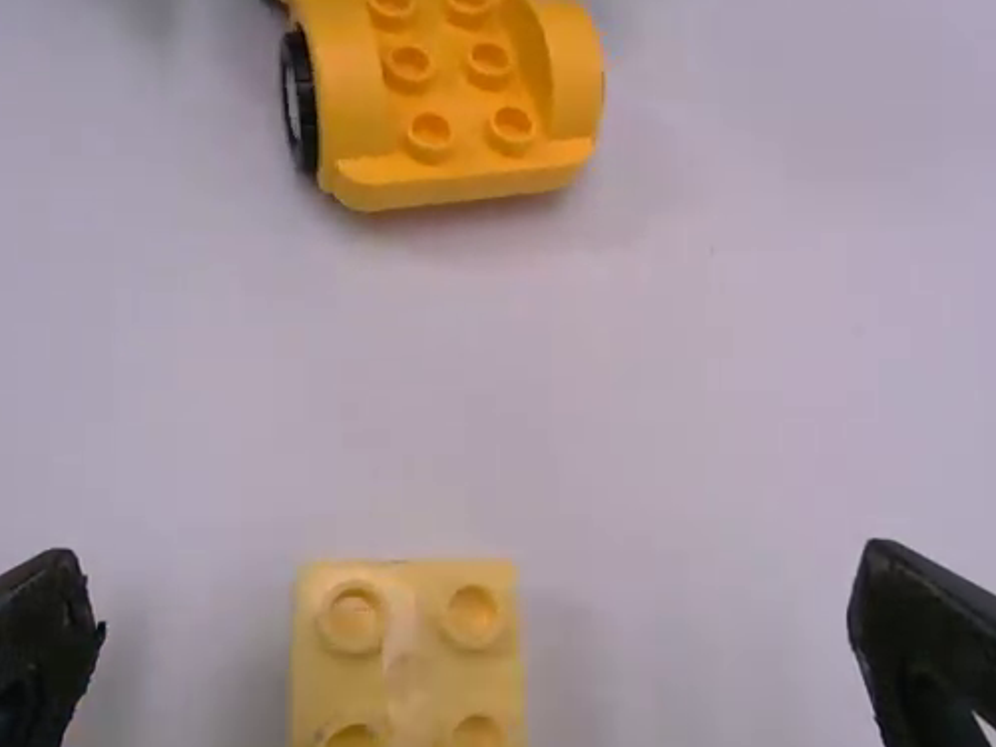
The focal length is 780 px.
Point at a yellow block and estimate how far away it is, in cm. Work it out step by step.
Pixel: (409, 684)
Opposite edges: (291, 666), (520, 666)
Size in pixels = 520 - 291 = 229 px
Real size ≈ 3.1 cm
Distance from the camera = focal length · real size / size in pixels = 780 · 3.1 / 229 = 10.6 cm
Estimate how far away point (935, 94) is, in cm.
21.6
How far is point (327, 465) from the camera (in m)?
0.136
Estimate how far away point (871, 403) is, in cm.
16.7
